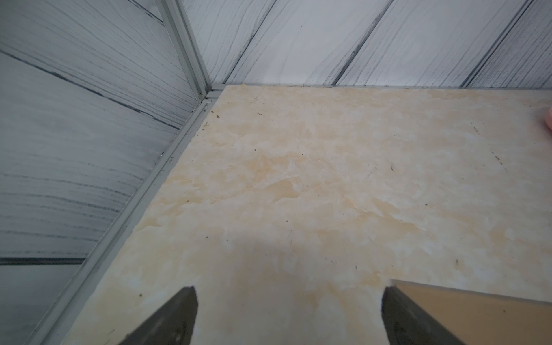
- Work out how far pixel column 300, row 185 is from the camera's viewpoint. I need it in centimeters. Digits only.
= 22.1
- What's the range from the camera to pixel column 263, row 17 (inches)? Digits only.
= 12.3
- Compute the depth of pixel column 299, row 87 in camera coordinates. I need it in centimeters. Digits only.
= 36.8
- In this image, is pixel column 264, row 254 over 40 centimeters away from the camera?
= Nope
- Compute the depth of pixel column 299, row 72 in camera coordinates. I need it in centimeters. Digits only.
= 34.9
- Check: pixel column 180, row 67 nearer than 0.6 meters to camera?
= Yep
